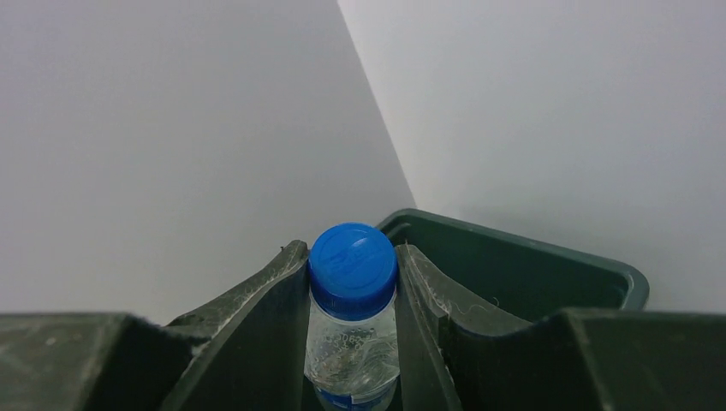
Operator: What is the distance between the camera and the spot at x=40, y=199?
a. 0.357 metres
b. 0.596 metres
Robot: a
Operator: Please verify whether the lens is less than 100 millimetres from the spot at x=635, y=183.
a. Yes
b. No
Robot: b
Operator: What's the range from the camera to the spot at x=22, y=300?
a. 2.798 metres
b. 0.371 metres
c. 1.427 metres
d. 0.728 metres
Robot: b
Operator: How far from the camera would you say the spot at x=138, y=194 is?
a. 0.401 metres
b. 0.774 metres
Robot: a
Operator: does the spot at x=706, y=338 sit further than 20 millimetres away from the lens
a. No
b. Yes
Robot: b
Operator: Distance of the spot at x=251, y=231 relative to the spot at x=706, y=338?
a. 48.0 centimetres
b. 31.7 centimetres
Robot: a
